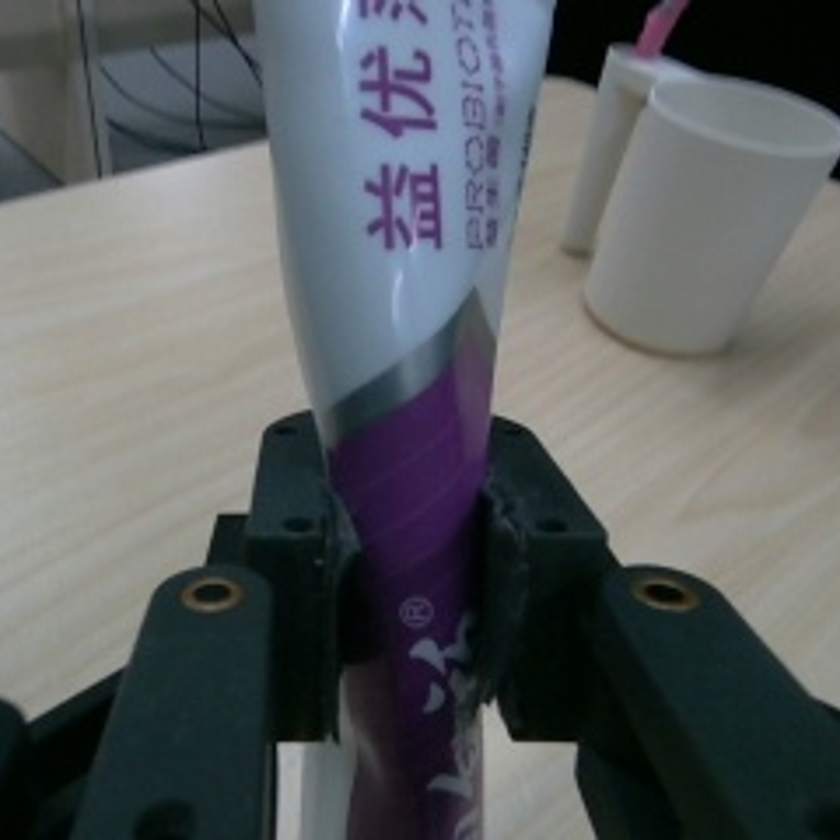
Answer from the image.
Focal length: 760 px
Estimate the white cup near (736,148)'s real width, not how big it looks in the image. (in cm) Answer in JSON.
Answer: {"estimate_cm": 7.0}
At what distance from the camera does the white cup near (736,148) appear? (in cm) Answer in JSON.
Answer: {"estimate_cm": 27.1}
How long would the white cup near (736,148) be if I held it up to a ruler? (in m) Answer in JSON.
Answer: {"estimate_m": 0.120}
